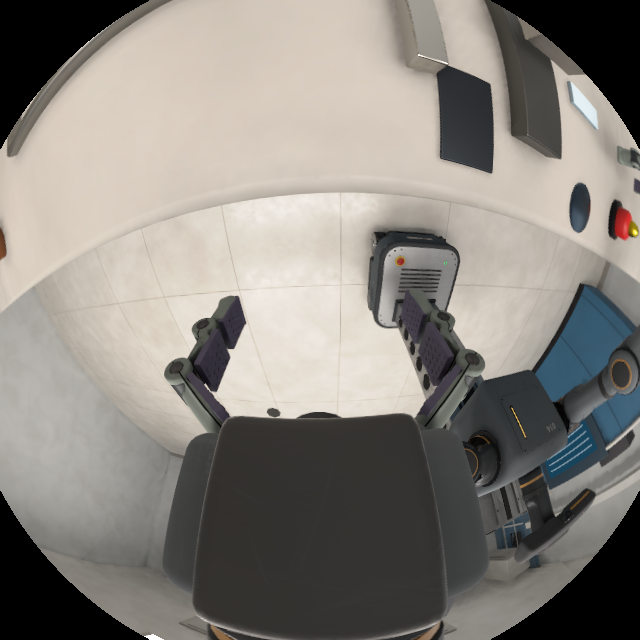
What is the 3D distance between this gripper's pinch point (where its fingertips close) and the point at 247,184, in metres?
0.10

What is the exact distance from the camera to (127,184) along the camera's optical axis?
0.370 ft

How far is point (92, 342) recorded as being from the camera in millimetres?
1562

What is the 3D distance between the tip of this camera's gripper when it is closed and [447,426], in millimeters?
607

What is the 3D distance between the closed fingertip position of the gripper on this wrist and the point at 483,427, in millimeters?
437

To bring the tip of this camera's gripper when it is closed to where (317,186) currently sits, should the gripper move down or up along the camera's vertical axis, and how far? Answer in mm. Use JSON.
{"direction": "up", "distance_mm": 86}

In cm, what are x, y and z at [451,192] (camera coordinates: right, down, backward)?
(10.4, -10.1, -13.0)

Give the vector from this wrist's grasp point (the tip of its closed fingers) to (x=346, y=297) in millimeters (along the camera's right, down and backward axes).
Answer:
(154, -122, -1130)

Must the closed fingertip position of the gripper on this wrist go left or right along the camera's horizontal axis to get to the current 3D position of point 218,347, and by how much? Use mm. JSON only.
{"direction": "left", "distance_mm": 55}

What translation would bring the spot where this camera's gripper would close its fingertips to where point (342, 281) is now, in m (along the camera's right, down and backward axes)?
(0.124, -0.206, -1.067)

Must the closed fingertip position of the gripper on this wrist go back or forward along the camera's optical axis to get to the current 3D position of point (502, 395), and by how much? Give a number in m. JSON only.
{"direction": "forward", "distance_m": 0.198}

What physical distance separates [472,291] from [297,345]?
1.28 metres

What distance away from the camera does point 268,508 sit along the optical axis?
0.062ft

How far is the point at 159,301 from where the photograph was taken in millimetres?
1266

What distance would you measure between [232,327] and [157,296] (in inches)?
62.01

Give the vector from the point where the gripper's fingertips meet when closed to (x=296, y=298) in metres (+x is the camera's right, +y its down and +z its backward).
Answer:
(-0.140, -0.117, -1.134)

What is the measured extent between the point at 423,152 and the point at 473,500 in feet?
0.61

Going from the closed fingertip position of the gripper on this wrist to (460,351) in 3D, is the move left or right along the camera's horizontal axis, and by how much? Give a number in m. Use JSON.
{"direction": "right", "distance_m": 0.062}

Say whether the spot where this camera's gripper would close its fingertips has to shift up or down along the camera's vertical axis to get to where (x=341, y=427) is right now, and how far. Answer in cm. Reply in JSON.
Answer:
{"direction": "down", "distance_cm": 2.5}

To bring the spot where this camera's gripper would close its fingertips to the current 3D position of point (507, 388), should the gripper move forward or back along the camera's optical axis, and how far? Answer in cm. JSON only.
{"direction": "forward", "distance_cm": 20.8}
